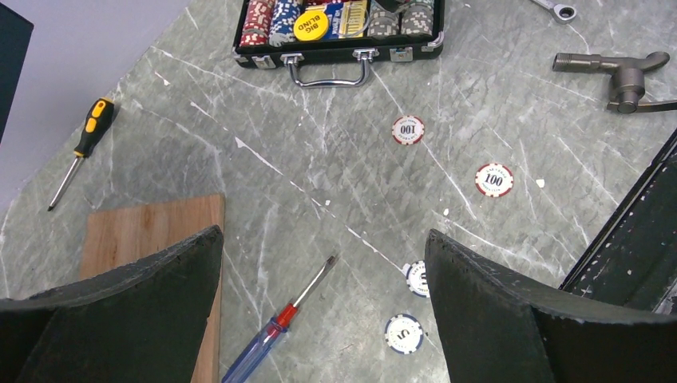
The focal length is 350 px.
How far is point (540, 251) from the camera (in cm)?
36.0
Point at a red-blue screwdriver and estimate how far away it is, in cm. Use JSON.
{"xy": [279, 327], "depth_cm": 38.5}
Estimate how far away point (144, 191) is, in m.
0.514
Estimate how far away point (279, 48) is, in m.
0.479
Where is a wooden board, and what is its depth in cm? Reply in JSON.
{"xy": [152, 231], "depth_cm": 47.3}
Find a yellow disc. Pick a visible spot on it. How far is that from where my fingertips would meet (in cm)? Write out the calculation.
Where the fingertips would meet: pixel (323, 234), depth ≈ 14.9 cm
Yellow disc: pixel (310, 24), depth ≈ 47.5 cm
Ahead = object depth − fingertip depth = 47.5 − 14.9 = 32.6 cm
Right of the fingertips ≈ -3.2 cm
Down from the fingertips ≈ -25.2 cm
Distance = √(ahead² + right² + down²) = √(32.6² + (-3.2)² + (-25.2)²) = 41.3 cm
